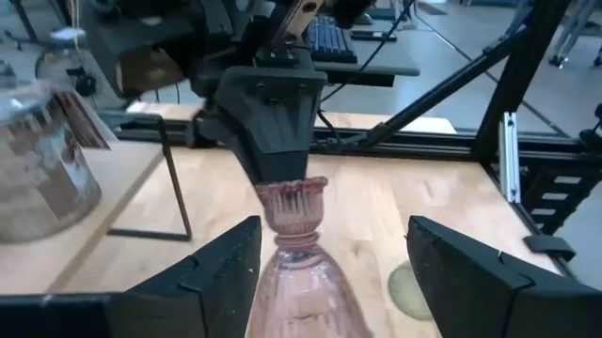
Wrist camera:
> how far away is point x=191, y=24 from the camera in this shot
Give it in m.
Somewhere near 0.163 meters.
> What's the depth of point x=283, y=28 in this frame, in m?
Approximately 0.144 meters.
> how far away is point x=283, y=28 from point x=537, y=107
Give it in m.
About 3.198 meters.
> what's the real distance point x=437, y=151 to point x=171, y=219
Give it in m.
That's roughly 0.483 meters.
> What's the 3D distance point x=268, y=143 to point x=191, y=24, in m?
It comes to 0.077 meters.
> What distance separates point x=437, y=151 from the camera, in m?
Approximately 0.583 meters.
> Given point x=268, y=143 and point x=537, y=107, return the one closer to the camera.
Point x=268, y=143 is the nearer one.
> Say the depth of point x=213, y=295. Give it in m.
Around 0.066 meters.
